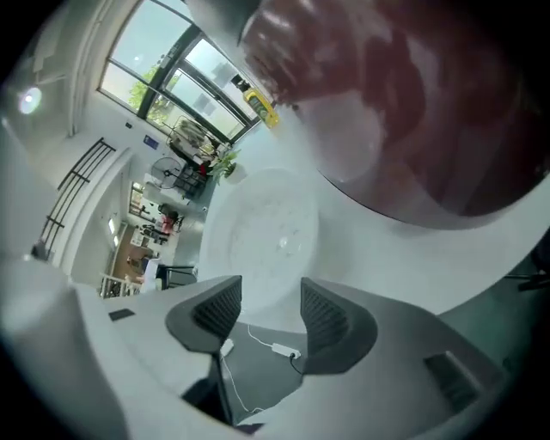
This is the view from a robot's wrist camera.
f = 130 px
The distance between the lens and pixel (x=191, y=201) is 399 centimeters.
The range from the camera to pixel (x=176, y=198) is 390 centimeters.
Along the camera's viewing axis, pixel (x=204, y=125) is 269 centimeters out.
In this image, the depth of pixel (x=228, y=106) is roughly 242 centimeters.
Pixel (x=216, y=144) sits 295 centimeters from the camera.
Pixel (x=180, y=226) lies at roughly 447 centimeters from the camera.
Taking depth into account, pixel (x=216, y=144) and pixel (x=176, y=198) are 247 centimeters apart.
